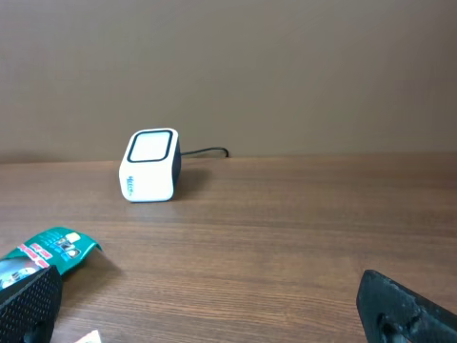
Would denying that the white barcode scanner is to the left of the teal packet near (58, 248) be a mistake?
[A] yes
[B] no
[B]
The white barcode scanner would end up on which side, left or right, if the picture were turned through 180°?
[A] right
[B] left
[A]
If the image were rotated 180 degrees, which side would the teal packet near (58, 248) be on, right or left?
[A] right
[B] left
[A]
